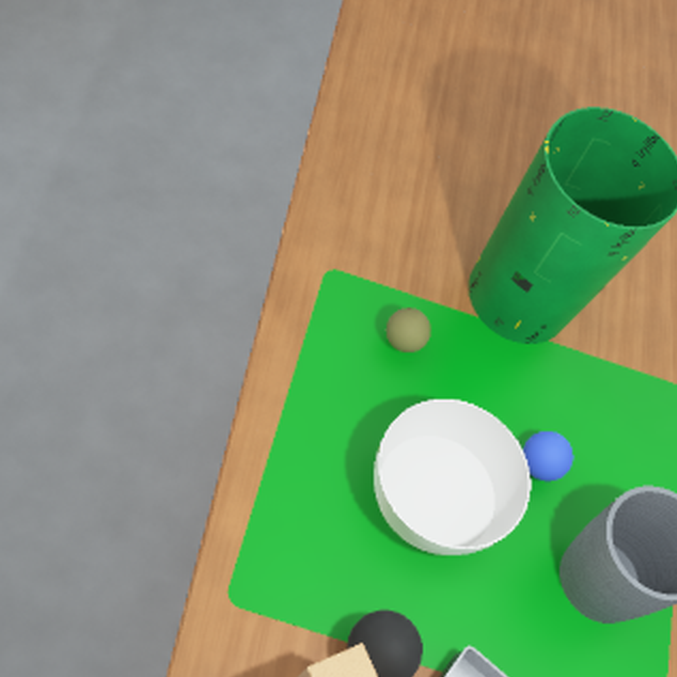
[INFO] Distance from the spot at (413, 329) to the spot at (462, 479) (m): 0.135 m
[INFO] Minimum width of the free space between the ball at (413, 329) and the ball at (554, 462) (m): 0.121 m
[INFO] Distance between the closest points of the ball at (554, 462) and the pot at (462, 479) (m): 0.019 m
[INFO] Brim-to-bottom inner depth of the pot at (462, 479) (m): 0.049 m
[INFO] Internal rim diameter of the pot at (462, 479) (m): 0.125 m
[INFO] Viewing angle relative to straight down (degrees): 31°
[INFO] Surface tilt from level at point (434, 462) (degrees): 0°
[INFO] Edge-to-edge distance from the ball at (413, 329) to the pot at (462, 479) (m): 0.065 m
